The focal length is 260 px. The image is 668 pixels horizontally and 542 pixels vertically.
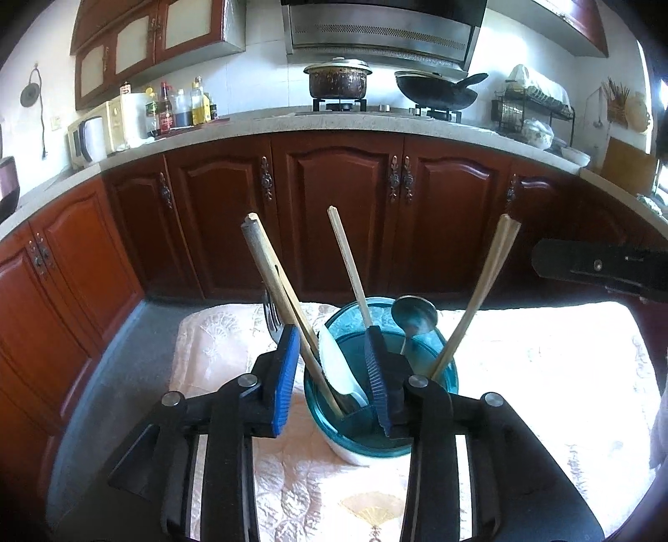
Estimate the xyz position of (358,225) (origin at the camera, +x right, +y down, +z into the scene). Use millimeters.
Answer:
(93, -159, 848)

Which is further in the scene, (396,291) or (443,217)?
(396,291)

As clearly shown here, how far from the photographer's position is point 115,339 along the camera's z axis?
0.857 metres

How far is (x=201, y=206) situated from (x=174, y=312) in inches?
23.91

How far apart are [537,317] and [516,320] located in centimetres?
4.7

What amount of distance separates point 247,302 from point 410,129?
3.022 feet

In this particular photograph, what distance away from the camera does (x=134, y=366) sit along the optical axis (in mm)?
825

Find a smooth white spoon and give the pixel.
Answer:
(336, 362)

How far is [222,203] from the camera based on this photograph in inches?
31.89

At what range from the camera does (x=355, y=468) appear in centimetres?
20.6

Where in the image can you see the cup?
(378, 429)

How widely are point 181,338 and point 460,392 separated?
15.22 inches

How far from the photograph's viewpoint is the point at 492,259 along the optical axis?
142 mm

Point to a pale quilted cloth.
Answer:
[542, 375]

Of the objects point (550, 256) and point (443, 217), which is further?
point (443, 217)

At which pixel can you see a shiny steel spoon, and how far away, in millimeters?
[415, 314], 186 millimeters

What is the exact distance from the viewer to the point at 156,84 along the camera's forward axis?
90.3 cm

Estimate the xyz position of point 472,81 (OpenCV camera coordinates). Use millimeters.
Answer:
(440, -594, 540)

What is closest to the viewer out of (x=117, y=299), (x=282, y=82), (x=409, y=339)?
(x=409, y=339)

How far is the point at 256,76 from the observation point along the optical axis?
3.181 ft

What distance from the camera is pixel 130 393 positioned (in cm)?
72.0
